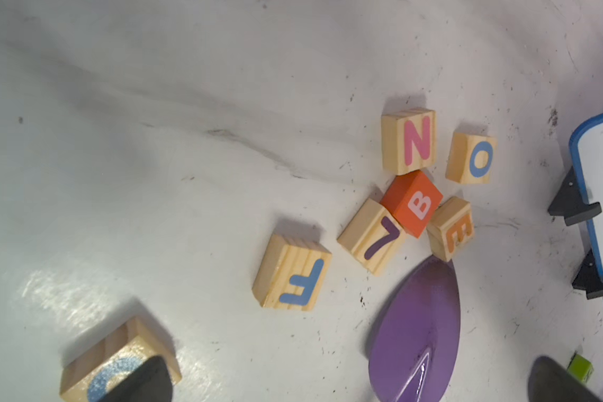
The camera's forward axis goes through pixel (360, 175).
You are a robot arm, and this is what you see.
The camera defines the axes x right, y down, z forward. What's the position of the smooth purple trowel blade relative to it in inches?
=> [1.7, 3.5, 9.1]
